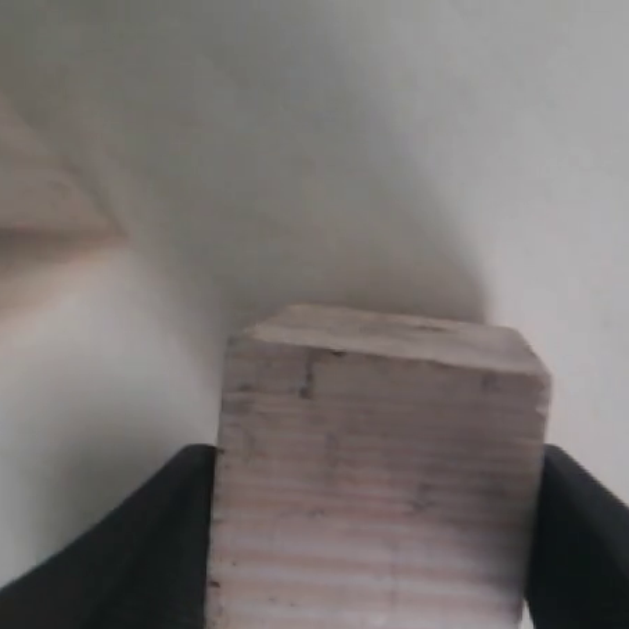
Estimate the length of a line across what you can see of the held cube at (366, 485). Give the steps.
Actual size: about 4.6 cm
Edges: (216, 469), (534, 505)
Size in pixels = sqrt((534 - 216)^2 + (505 - 469)^2) = 320 px
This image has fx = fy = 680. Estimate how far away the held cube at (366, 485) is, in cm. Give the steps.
Distance = focal length * actual size / size in pixels = 680 * 4.6 / 320 = 9.8 cm
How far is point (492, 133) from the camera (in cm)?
15.3
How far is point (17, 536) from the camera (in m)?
0.176
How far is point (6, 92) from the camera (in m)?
0.165
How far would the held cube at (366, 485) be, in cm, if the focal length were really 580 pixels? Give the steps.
Distance = focal length * actual size / size in pixels = 580 * 4.6 / 320 = 8.3 cm
